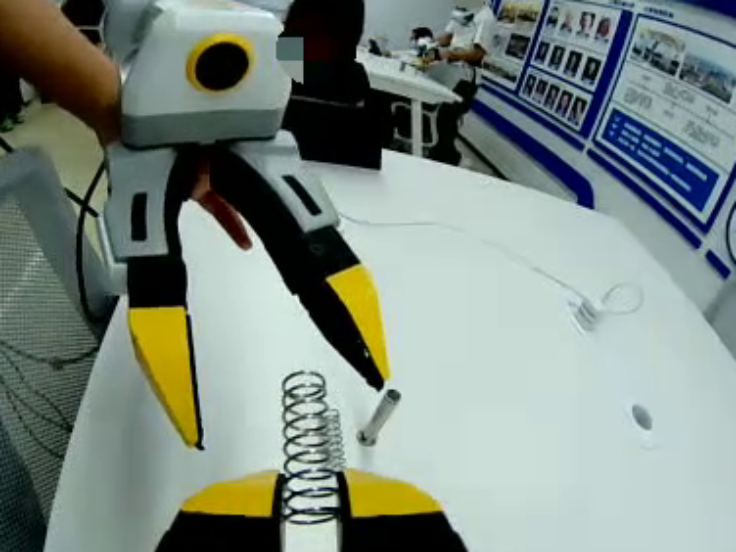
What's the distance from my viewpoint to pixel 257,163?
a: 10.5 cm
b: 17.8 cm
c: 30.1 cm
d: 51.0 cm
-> b
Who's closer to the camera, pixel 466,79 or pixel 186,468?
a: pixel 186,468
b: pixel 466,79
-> a
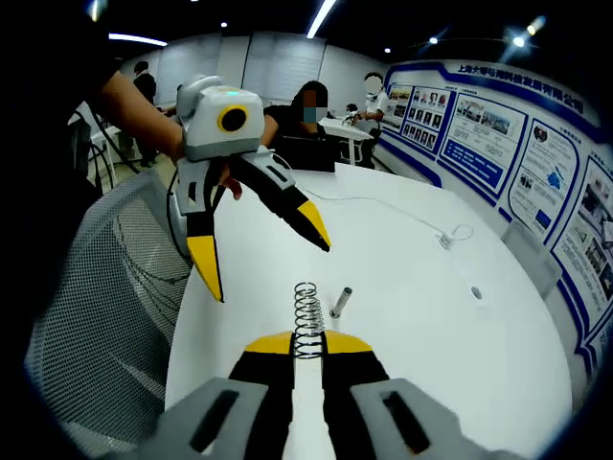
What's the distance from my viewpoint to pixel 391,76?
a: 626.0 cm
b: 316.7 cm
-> b
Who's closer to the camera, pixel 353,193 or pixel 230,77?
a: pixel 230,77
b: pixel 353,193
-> b
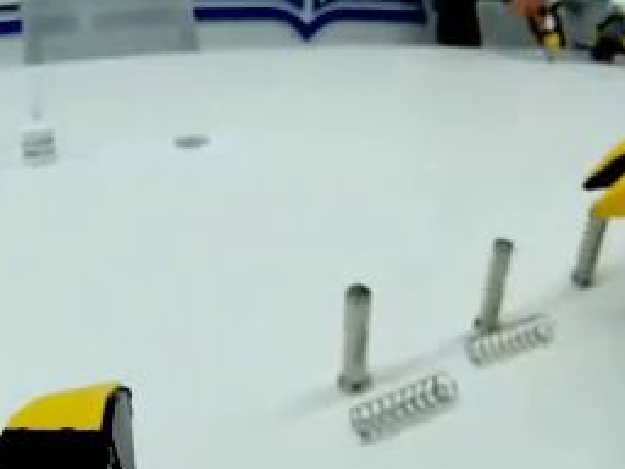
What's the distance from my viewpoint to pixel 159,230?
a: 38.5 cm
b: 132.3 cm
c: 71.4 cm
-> a
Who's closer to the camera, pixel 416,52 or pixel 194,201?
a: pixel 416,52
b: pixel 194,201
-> b
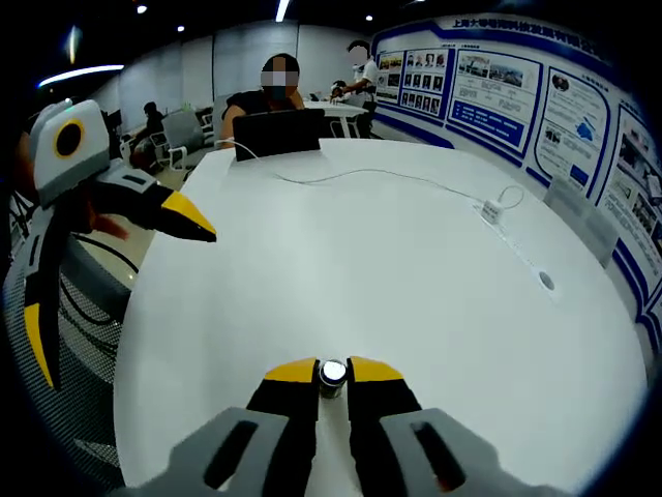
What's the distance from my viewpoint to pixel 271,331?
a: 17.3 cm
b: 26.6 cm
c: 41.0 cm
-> a
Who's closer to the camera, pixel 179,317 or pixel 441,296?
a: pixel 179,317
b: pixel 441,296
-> a
